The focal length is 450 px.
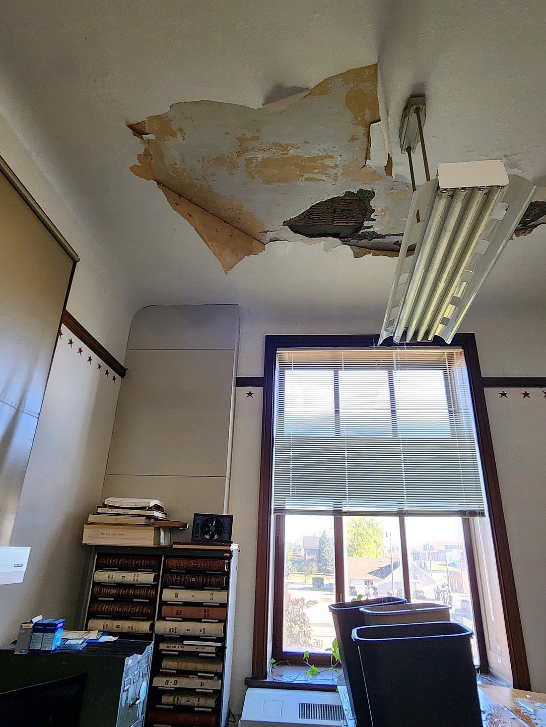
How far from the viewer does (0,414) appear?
2.04 metres

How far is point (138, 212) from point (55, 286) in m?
0.92

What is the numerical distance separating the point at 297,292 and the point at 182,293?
104cm

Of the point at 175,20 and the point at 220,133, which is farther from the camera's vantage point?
the point at 220,133

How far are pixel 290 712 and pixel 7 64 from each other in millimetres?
3901

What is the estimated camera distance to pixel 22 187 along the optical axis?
7.12ft

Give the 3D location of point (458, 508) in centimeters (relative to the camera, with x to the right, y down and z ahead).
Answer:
(149, 117, 366)

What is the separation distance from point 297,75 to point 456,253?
1.14 m

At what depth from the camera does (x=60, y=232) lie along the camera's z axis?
2.89 m

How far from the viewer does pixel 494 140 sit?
2461mm

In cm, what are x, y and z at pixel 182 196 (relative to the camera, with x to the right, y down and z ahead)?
(-60, -110, 299)

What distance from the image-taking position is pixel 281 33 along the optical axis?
6.49 ft

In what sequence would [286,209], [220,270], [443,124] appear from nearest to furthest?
1. [443,124]
2. [286,209]
3. [220,270]

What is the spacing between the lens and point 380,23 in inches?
75.4

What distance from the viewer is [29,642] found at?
85.4 inches

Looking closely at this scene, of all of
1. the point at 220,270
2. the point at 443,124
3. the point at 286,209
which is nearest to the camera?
the point at 443,124

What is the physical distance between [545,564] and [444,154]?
3030mm

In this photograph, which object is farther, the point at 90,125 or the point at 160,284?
the point at 160,284

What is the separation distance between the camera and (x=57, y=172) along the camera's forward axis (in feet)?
8.93

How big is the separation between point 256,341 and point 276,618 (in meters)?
2.35

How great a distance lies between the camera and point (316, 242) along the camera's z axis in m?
3.38

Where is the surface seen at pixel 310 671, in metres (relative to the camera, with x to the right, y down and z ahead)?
(0.27, 2.23, 3.29)

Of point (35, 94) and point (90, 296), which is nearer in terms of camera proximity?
point (35, 94)
